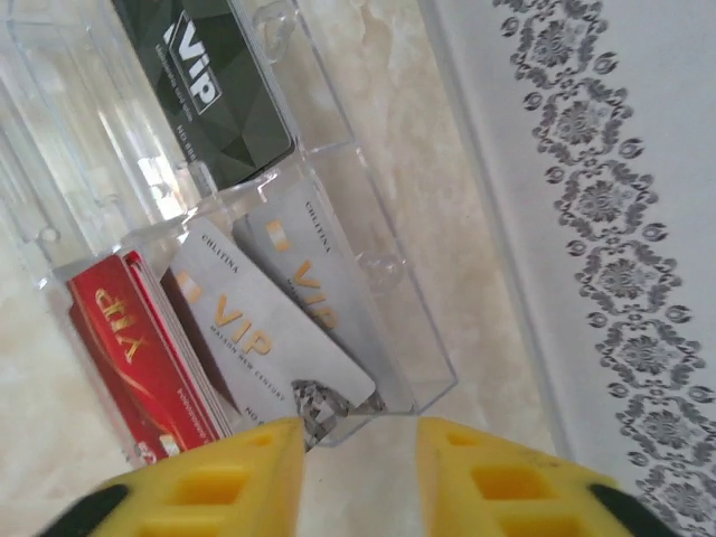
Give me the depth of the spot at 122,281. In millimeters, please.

around 152 millimeters

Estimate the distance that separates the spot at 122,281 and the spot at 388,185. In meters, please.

around 0.187 meters

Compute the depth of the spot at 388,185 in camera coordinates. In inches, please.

around 11.6 inches

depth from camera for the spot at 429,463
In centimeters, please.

around 7.8 centimeters

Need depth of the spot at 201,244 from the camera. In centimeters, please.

around 15.7 centimeters

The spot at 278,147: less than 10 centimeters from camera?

no

